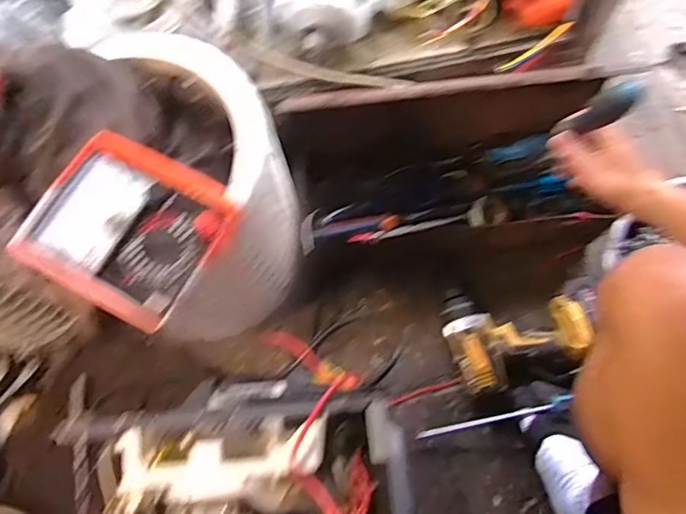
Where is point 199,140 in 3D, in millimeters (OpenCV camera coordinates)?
(-165, -134, 595)

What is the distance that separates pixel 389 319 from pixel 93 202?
0.475 metres

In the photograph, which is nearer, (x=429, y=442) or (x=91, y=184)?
(x=91, y=184)

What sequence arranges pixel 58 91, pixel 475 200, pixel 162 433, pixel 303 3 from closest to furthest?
pixel 162 433 < pixel 58 91 < pixel 303 3 < pixel 475 200

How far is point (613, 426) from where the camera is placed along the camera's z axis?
0.441 meters

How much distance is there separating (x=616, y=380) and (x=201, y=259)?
357 millimetres

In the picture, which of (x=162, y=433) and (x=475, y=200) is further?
(x=475, y=200)

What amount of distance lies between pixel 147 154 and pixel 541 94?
673 millimetres

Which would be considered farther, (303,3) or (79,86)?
(303,3)

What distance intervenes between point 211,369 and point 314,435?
50.9 centimetres

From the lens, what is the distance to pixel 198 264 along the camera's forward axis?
0.435 metres

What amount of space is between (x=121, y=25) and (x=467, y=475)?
77.3 centimetres

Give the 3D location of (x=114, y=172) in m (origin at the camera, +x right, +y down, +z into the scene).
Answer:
(-0.211, -0.078, 0.476)

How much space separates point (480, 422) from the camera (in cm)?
74.4

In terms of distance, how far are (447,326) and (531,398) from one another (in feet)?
0.494

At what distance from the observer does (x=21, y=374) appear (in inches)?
31.49

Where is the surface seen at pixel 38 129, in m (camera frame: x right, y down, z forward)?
(-0.296, -0.124, 0.500)

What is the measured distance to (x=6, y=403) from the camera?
2.562ft

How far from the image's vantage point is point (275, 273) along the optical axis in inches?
26.34

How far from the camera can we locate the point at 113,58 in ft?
1.830

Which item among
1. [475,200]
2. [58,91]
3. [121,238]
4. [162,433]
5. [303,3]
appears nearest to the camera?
[162,433]

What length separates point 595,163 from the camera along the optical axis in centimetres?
58.4

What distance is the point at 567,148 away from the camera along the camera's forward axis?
0.608 m
